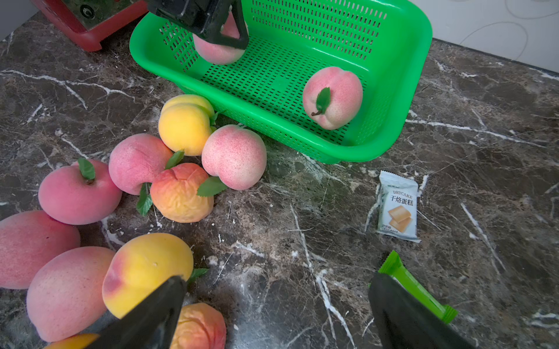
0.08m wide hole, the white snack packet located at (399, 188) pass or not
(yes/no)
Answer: yes
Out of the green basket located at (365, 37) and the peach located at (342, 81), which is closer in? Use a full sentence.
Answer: Of the peach located at (342, 81) and the green basket located at (365, 37), the one nearer the lens is the peach.
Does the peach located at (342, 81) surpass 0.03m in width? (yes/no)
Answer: yes
